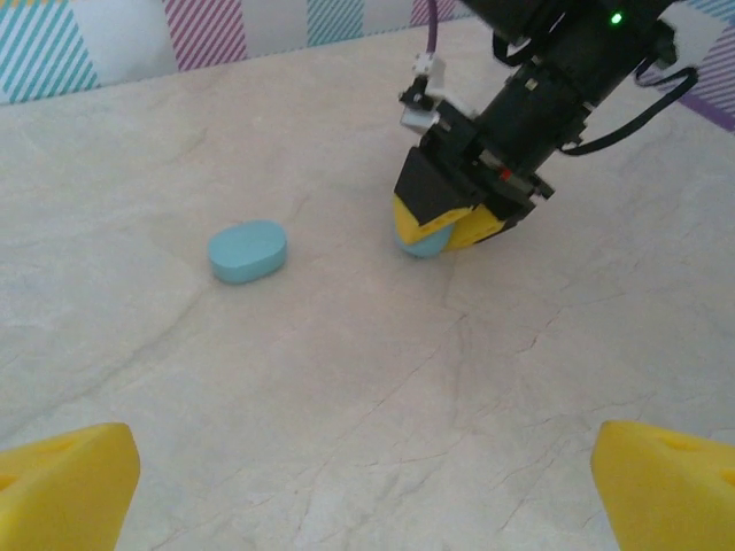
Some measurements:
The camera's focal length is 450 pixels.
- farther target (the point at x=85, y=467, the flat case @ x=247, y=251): The flat case @ x=247, y=251.
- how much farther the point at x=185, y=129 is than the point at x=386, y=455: 7.1 in.
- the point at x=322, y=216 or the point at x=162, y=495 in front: The point at x=162, y=495.
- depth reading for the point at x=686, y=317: 14.3 in.
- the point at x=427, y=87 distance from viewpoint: 13.7 in.
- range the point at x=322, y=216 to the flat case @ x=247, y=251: 3.4 in.
